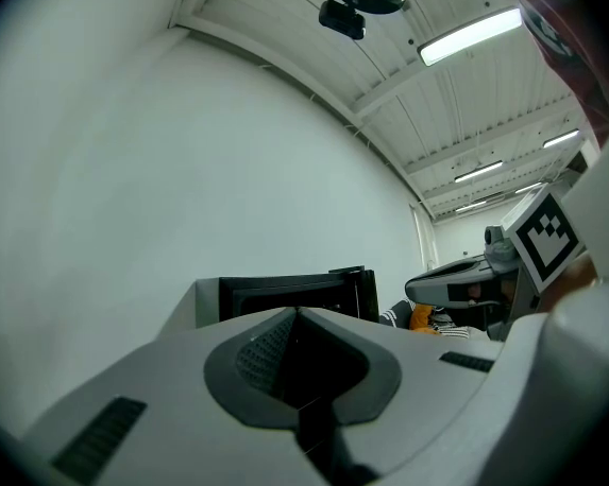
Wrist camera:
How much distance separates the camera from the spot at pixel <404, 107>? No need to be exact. Approx. 73 inches.
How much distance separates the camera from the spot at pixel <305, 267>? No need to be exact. Approx. 35 inches.
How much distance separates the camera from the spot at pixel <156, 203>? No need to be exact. Approx. 18 inches.
